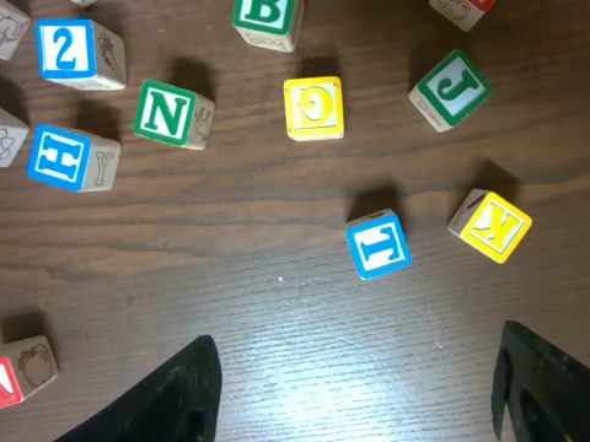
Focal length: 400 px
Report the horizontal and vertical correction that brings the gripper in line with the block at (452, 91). Right 2 inches / up 2 inches
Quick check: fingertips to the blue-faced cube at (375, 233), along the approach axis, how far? Roughly 5 inches
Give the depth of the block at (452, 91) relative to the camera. Roughly 8 inches
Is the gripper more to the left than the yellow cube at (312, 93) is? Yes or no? No
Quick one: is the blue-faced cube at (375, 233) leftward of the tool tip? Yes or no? No
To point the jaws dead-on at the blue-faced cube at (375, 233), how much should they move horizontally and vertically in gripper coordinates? Right 1 inch / down 1 inch
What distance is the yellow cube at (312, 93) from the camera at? Roughly 8 inches
